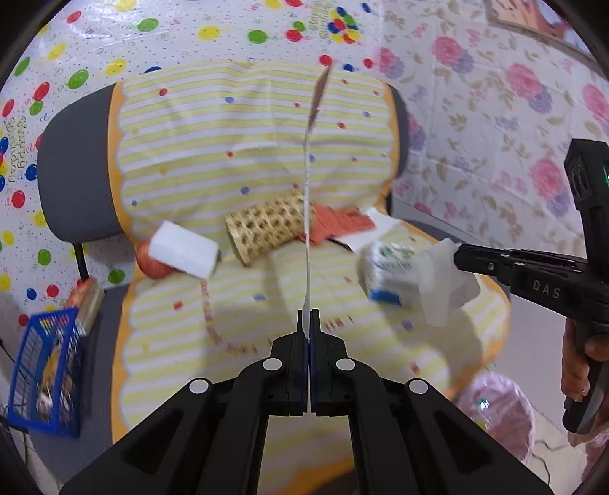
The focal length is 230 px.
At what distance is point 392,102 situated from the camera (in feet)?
1.442

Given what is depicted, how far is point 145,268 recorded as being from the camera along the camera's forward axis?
0.312 meters

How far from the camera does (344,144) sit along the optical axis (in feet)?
1.400

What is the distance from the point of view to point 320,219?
437mm

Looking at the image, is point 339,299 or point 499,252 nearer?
point 499,252

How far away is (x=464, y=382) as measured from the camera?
208 mm

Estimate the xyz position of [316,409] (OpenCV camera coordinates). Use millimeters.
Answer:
(3, 48, 65)

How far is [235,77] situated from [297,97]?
0.120 meters

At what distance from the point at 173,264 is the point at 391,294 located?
0.985ft

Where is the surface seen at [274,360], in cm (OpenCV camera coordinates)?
(-1.2, 3.7, 8.0)

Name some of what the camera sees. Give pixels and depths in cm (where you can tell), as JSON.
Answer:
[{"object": "crumpled white paper", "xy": [445, 281], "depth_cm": 18.2}, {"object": "pink-lined bin", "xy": [497, 411]}]

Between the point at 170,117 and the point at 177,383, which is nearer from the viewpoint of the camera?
the point at 177,383

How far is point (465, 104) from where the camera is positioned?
0.451 meters

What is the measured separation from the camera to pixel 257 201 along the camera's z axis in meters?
0.403

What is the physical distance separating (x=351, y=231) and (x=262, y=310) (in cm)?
26.5

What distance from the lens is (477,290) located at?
177 millimetres

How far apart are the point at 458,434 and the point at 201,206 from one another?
402mm

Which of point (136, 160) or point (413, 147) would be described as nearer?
point (136, 160)
